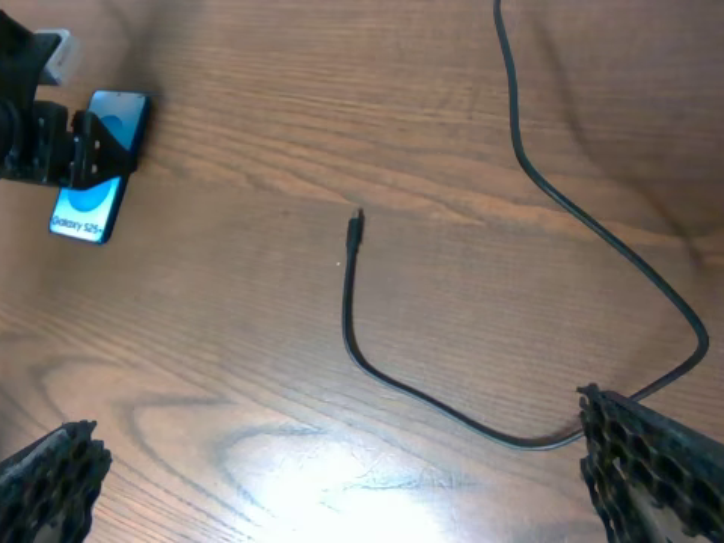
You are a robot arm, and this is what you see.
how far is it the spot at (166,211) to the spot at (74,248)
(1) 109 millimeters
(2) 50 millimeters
(1)
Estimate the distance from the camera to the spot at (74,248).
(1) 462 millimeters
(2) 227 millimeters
(1)
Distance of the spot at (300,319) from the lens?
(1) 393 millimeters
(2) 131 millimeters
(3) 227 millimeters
(1)
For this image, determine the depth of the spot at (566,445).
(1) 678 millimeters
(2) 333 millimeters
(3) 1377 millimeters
(2)
